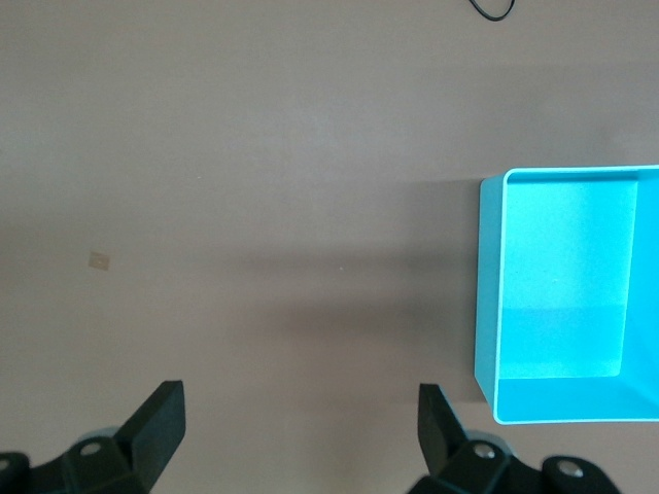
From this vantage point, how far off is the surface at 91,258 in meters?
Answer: Approximately 0.575 m.
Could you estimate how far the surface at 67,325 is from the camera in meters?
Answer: Approximately 0.590 m.
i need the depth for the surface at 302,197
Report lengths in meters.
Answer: Approximately 0.560 m.
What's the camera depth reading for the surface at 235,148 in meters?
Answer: Approximately 0.551 m.
